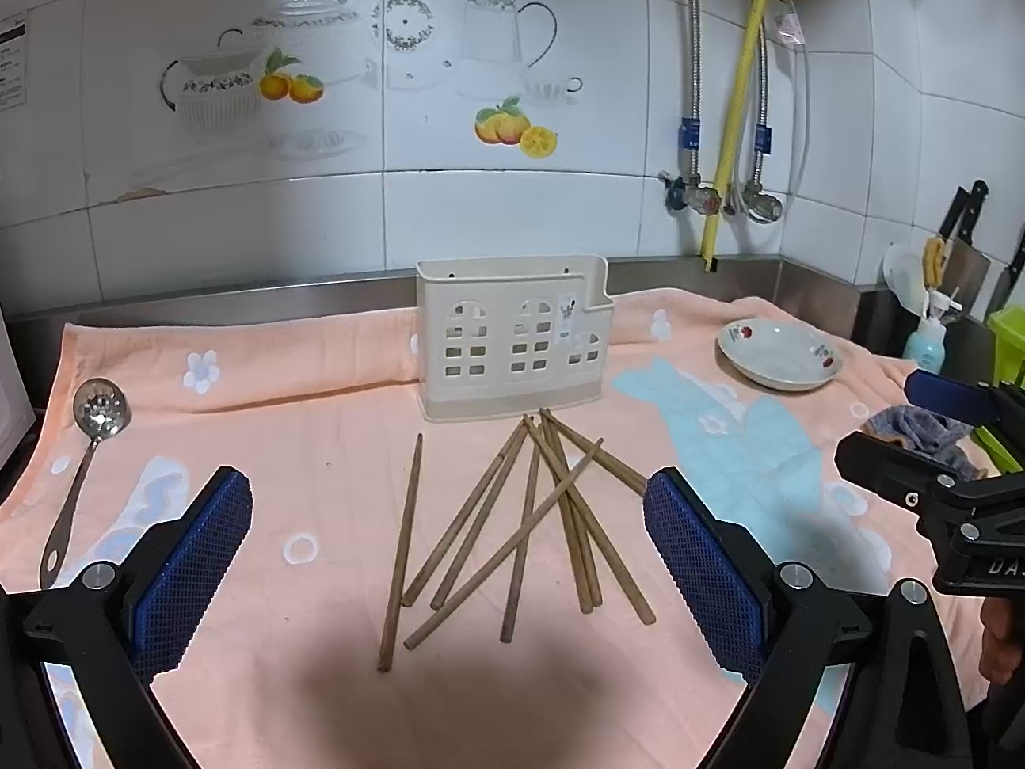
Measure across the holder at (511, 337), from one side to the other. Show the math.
Physical span ≈ 15.5 cm
Edge pixels: (514, 257), (518, 414)
Span in pixels = sqrt((518 - 514)^2 + (414 - 257)^2) = 157 px
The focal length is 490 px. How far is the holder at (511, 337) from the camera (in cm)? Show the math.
Depth = focal length * physical span / span in pixels = 490 * 15.5 / 157 = 48.4 cm
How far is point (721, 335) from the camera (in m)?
0.58
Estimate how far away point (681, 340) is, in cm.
60.9
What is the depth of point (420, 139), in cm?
48.2
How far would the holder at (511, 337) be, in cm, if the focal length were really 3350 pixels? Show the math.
Depth = focal length * physical span / span in pixels = 3350 * 15.5 / 157 = 330.7 cm
